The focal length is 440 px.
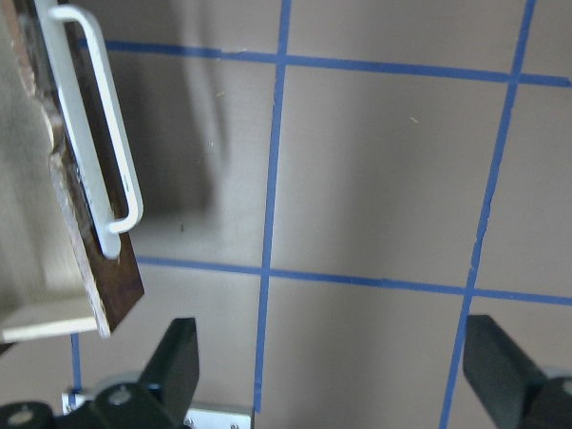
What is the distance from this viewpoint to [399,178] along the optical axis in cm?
47.9

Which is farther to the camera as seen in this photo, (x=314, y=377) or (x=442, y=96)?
(x=314, y=377)

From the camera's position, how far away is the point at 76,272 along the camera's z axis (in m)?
0.391

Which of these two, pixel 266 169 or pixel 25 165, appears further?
pixel 266 169

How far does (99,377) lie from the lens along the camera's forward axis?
575 millimetres

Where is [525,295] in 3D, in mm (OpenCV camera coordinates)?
(274, 92, 500)

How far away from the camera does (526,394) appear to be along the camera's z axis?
0.104m

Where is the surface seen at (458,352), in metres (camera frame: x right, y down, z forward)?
(0.207, 0.165, 0.526)

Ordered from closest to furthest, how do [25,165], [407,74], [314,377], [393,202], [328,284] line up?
1. [25,165]
2. [407,74]
3. [393,202]
4. [328,284]
5. [314,377]

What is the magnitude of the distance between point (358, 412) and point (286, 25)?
46.4 cm

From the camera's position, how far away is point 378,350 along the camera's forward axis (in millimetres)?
534

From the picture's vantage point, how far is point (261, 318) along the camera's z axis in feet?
1.760

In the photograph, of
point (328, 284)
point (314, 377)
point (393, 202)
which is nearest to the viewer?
point (393, 202)

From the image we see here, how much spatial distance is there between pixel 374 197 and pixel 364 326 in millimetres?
158

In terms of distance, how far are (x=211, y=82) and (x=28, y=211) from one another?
0.705 ft

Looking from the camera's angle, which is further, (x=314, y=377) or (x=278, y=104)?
(x=314, y=377)

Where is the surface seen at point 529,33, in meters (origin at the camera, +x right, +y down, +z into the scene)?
(0.239, -0.178, 0.430)

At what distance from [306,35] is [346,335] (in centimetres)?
34.0

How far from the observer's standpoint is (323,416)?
56.5 centimetres

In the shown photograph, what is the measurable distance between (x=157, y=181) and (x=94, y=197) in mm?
165

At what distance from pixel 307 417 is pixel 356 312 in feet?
0.526

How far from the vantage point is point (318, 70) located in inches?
18.03

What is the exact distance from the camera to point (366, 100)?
0.461 metres
